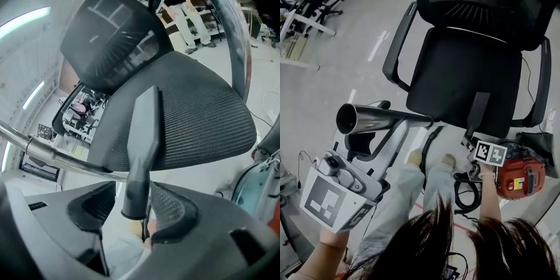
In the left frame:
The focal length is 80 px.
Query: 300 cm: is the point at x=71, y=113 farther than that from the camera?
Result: No.
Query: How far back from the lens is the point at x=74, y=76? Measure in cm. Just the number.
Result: 260.6
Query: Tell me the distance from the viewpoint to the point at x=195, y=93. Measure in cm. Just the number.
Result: 12.5
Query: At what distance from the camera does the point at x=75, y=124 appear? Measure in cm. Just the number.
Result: 179.6
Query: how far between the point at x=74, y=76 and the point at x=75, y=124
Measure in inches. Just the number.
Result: 114.7
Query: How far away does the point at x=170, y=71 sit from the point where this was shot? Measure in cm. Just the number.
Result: 19.9
